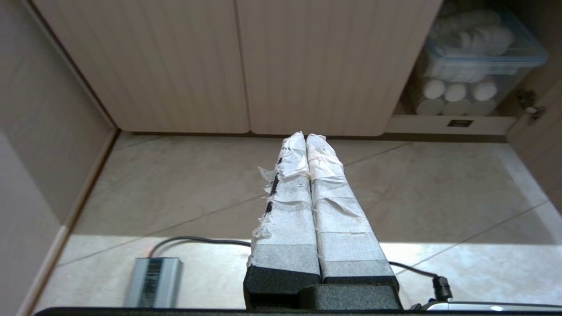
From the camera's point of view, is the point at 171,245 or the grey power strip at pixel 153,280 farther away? point at 171,245
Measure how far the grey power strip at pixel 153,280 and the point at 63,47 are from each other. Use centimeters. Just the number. 62.6
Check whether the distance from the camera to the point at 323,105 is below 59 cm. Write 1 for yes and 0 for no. 0
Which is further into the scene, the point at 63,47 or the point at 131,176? point at 131,176
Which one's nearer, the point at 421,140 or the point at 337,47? point at 337,47
